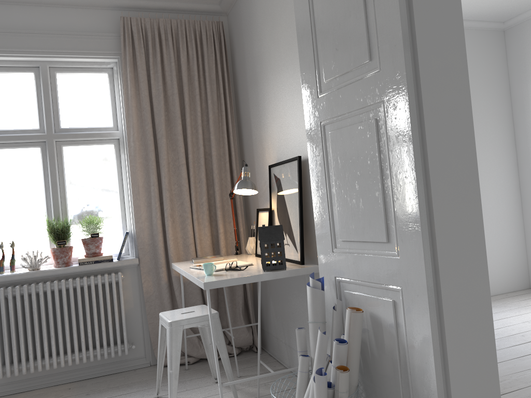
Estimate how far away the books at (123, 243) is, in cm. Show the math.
Opposite edges: (128, 231), (118, 260)
True size ≈ 23.3 cm
Apparent size = √((128 - 118)² + (260 - 231)²) = 31 px
Focal length ≈ 460 px
Distance = focal length × true size / apparent size = 460 × 23.3 / 31 = 345.7 cm
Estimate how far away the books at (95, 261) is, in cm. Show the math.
Opposite edges: (78, 262), (112, 258)
True size ≈ 25.8 cm
Apparent size = √((112 - 78)² + (262 - 258)²) = 34 px
Distance = focal length × true size / apparent size = 460 × 25.8 / 34 = 349.1 cm
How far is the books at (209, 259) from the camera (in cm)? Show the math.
Opposite edges: (192, 261), (223, 257)
True size ≈ 22.1 cm
Apparent size = √((223 - 192)² + (261 - 257)²) = 31 px
Distance = focal length × true size / apparent size = 460 × 22.1 / 31 = 327.9 cm
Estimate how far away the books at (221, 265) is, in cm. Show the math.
Opposite edges: (190, 267), (252, 263)
True size ≈ 38.2 cm
Apparent size = √((252 - 190)² + (267 - 263)²) = 62 px
Distance = focal length × true size / apparent size = 460 × 38.2 / 62 = 283.4 cm
